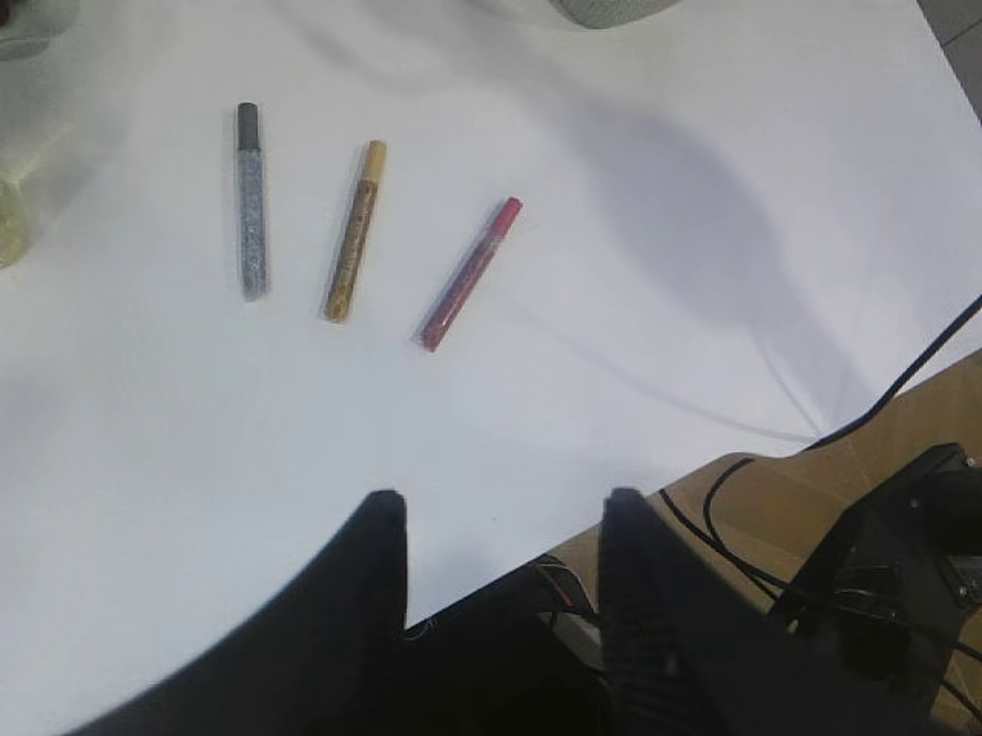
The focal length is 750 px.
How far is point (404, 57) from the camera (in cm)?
54.6
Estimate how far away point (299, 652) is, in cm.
7.5
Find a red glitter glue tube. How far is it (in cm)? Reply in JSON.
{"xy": [454, 298], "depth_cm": 50.5}
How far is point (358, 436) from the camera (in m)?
0.47
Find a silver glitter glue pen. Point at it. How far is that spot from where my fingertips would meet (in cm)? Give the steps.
Where the fingertips would meet: at (505, 541), depth ≈ 12.0 cm
Silver glitter glue pen: at (247, 157), depth ≈ 48.0 cm
Ahead = object depth - fingertip depth = 48.0 - 12.0 = 36.0 cm
Right of the fingertips ≈ -15.7 cm
Down from the fingertips ≈ -14.9 cm
Straight-line distance = √(ahead² + right² + down²) = √(36.0² + (-15.7)² + (-14.9)²) = 42.0 cm
